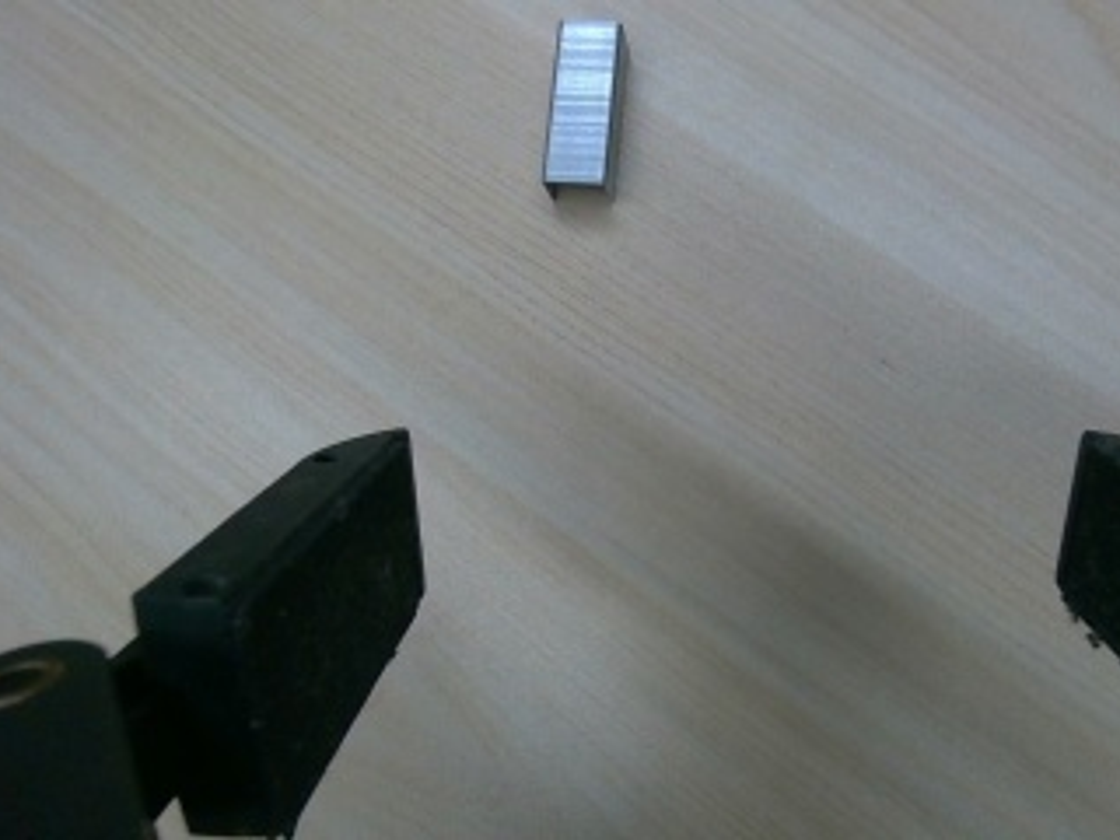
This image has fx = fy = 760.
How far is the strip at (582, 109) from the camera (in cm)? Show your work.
Physical size ≈ 1.3 cm
Edge pixels: (551, 107), (617, 112)
Apparent size = √((617 − 551)² + (112 − 107)²) = 66 px
Distance from the camera = focal length × physical size / apparent size = 760 × 1.3 / 66 = 15.0 cm
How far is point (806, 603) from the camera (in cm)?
14.3
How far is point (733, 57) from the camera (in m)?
0.157
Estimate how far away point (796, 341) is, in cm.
14.9
